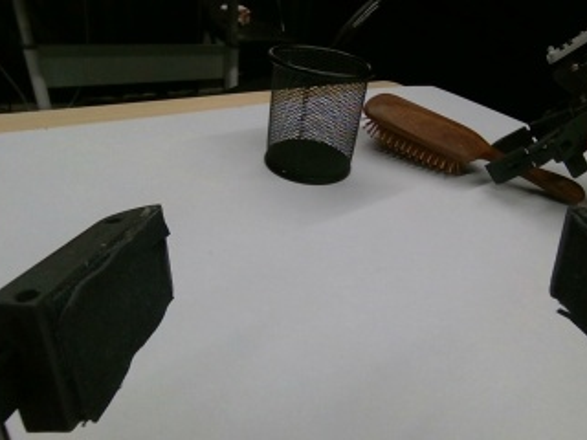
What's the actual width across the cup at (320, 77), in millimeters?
Approximately 74 mm.
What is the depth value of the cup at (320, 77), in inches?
Maybe 11.8 in.
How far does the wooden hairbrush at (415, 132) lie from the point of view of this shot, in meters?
Roughly 0.397 m from the viewpoint.
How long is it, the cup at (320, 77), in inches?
5.0 in.
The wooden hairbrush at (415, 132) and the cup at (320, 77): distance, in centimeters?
13.4 cm or so.
